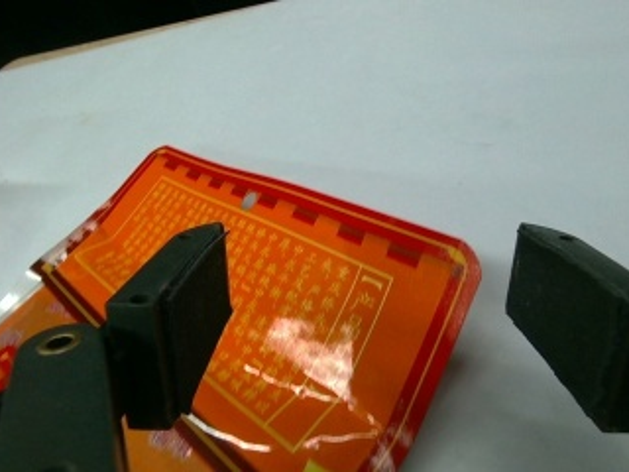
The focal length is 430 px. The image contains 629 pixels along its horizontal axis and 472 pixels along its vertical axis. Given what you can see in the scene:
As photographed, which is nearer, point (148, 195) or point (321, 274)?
point (321, 274)

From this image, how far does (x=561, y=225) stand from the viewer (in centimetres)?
13.9

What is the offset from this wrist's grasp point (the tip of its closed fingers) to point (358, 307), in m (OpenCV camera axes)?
(0.001, 0.017, 0.030)

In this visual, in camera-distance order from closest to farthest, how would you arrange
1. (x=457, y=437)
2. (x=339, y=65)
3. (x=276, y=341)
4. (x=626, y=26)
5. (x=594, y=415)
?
(x=594, y=415), (x=457, y=437), (x=276, y=341), (x=626, y=26), (x=339, y=65)

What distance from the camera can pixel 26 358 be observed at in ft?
0.207

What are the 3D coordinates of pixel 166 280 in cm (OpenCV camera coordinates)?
(-2.6, 0.8, 7.5)

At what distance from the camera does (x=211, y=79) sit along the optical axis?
0.296m

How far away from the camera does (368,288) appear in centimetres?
14.3

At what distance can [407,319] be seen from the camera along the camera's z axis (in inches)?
5.23

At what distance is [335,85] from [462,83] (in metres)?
0.071

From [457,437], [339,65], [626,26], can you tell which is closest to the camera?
[457,437]

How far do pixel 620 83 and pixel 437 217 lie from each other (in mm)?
93

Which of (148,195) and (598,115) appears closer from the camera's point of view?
(598,115)

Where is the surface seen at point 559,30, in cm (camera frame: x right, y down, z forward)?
(11.6, -9.8, 19.7)

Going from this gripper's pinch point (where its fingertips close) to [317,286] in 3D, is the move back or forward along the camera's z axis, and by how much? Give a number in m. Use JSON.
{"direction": "forward", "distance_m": 0.040}

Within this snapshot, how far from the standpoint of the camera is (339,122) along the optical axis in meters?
0.215

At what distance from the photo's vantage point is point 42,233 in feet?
0.833

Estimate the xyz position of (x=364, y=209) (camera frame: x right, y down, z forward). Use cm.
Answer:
(1.9, -1.0, 15.7)

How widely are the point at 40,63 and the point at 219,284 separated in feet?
1.645

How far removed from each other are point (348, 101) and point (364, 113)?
0.016 meters

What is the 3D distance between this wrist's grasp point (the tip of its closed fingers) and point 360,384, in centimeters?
4.2

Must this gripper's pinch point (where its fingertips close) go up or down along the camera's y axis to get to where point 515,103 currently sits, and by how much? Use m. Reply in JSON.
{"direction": "up", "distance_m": 0.063}

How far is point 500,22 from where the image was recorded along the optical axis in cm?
21.7

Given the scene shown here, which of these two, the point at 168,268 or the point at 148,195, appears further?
the point at 148,195

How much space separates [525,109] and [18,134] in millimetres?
385

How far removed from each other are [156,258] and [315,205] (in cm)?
8.9

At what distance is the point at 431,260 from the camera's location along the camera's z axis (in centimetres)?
13.9
